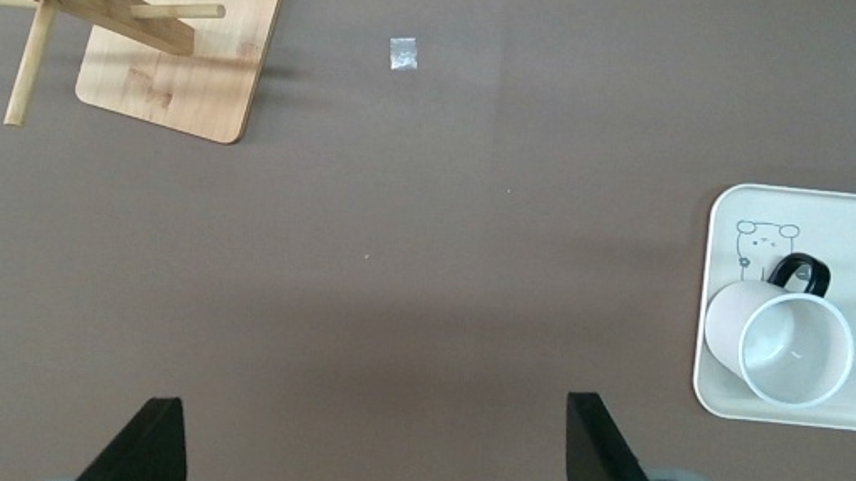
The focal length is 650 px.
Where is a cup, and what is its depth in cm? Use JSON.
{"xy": [786, 341], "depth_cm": 59.0}
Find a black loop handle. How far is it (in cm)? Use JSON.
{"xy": [781, 274], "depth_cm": 58.8}
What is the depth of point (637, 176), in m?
0.614
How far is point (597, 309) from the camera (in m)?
0.614
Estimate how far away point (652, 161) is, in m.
0.614
